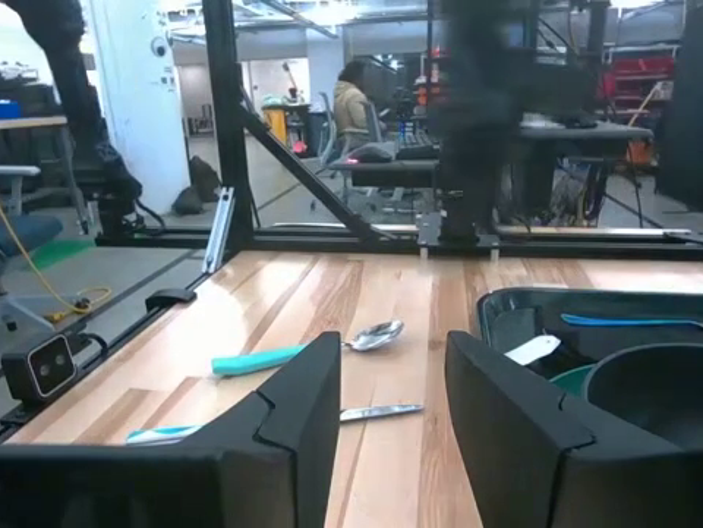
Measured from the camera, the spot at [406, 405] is 0.4m away.
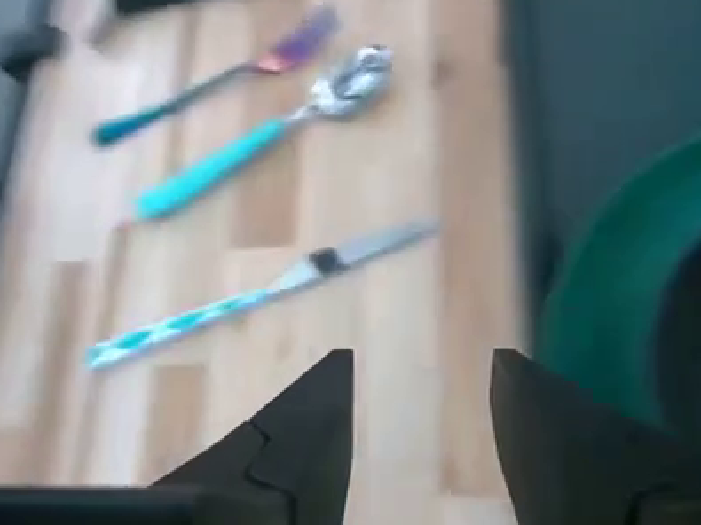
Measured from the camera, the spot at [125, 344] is 0.4m away.
